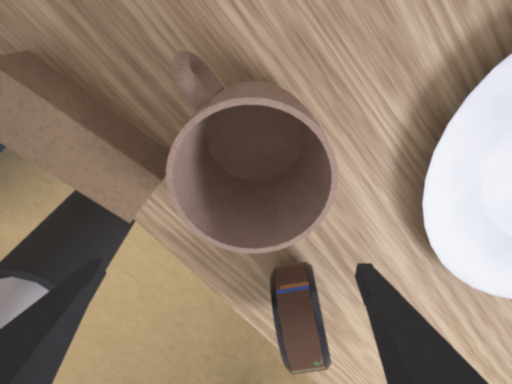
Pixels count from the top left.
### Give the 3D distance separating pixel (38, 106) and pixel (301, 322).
22.3 centimetres

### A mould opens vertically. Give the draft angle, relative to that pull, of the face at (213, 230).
0 degrees

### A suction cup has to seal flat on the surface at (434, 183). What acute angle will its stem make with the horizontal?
74 degrees

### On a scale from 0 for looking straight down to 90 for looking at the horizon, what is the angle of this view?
27 degrees

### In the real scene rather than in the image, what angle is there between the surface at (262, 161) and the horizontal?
0 degrees

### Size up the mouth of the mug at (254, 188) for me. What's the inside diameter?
8.6 centimetres

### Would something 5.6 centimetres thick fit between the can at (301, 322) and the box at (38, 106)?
yes

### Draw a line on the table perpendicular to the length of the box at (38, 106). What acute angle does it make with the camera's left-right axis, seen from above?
53 degrees

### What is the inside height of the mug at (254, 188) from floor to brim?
8.2 centimetres

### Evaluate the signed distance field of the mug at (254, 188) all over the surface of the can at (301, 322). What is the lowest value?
5.9 centimetres

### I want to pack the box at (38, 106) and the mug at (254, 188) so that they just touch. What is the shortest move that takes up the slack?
1.8 centimetres

